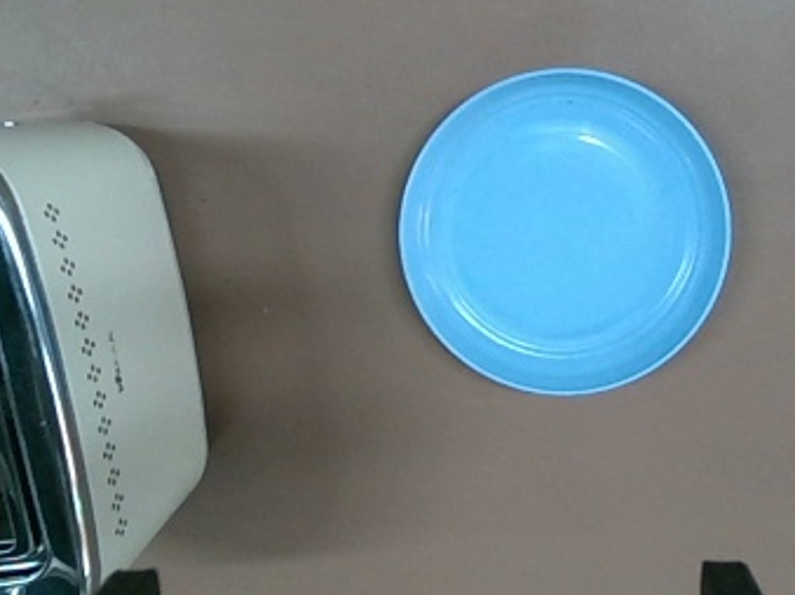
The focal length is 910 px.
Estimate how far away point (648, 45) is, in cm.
54.9
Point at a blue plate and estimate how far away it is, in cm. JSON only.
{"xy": [564, 219], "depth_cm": 55.8}
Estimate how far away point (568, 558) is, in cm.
60.0
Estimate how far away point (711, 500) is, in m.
0.593
